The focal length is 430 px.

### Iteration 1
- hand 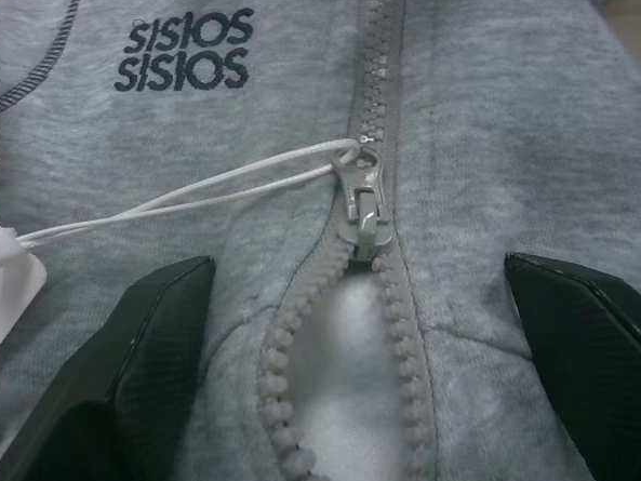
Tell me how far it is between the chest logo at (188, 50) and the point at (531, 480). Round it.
14 cm.

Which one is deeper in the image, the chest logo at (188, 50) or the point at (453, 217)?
The chest logo at (188, 50).

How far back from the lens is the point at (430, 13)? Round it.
12 cm.


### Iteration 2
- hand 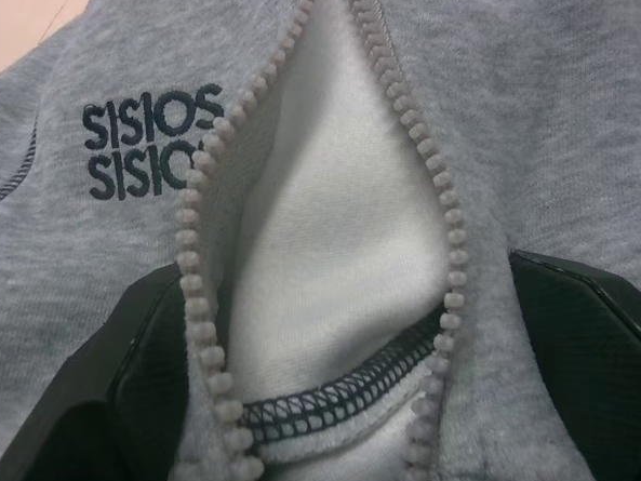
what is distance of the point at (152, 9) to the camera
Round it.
11 cm.

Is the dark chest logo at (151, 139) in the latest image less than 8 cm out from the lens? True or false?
False.

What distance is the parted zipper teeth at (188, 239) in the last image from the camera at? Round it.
8 cm.

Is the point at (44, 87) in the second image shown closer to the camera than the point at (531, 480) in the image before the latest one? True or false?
False.

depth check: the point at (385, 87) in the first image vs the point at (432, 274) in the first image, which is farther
The point at (385, 87) in the first image.

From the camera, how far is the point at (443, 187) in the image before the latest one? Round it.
10 cm.

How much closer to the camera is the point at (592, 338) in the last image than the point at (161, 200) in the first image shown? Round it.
4 cm.

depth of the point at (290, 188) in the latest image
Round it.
9 cm.

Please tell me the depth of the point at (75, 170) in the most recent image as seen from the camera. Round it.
10 cm.

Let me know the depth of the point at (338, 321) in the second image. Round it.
8 cm.

